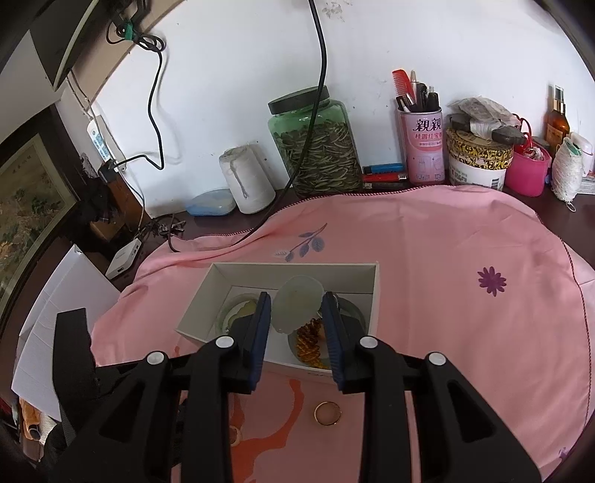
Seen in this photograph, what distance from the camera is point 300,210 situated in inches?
12.40

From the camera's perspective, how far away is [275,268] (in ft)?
0.744

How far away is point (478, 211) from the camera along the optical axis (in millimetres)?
220

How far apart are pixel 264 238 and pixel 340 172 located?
14.0 cm

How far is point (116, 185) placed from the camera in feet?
5.281

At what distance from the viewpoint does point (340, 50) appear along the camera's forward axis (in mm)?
233

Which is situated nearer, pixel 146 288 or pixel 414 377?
pixel 414 377

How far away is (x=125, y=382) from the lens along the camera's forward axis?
0.049 meters

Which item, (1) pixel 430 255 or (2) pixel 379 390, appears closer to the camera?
(2) pixel 379 390

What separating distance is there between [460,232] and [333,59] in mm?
290

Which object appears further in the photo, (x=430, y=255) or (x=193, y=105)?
(x=193, y=105)

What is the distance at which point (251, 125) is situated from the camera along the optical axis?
0.360 m

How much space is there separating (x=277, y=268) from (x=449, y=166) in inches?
11.43

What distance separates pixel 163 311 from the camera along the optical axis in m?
0.295

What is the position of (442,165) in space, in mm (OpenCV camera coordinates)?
(210, -112, 264)

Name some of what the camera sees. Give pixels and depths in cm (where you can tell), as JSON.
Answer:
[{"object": "golden-orange chain", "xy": [308, 340]}, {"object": "pink cloth", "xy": [446, 282], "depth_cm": 18.5}, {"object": "pale translucent lid", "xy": [296, 308], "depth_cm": 12.9}, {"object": "gold ring", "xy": [327, 414]}]

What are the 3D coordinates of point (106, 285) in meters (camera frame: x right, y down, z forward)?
(-0.341, 0.075, 0.303)

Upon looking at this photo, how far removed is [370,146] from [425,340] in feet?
0.986
